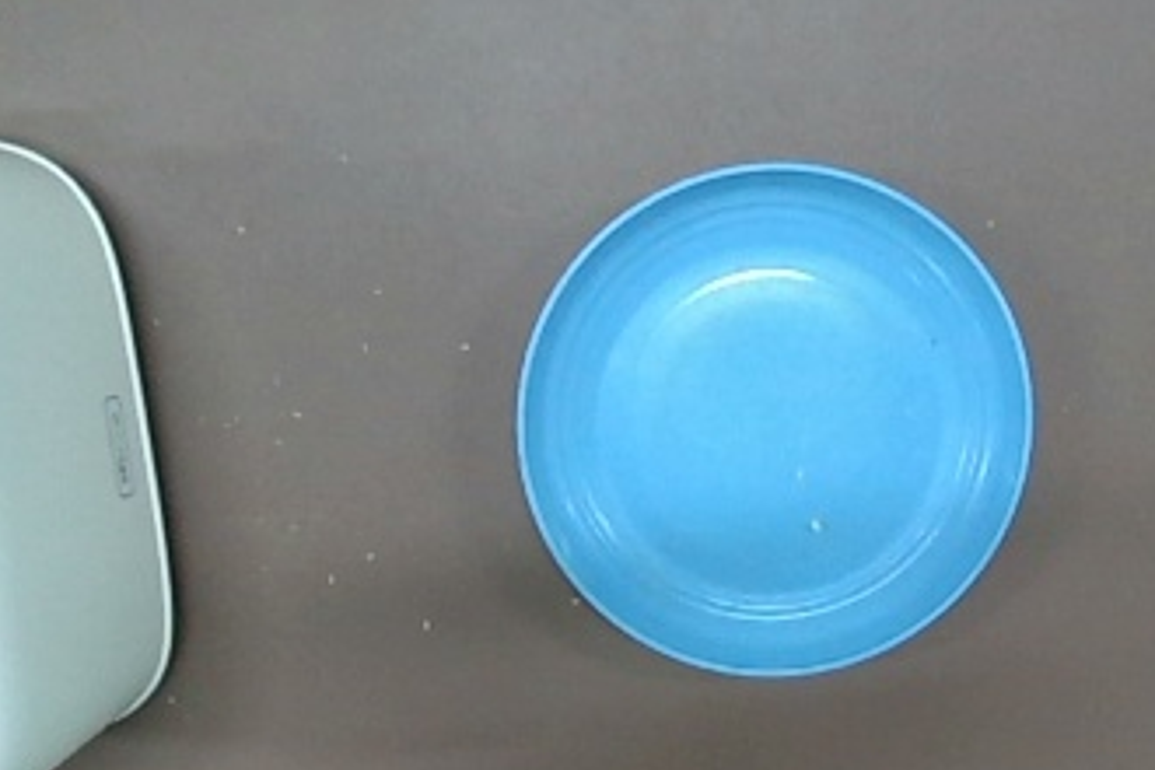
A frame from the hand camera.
Any idea how wide the blue plate is, in centimetres? Answer: 19.8 centimeters
What's the camera depth reading for the blue plate, in centimetres? Answer: 53.6 centimeters
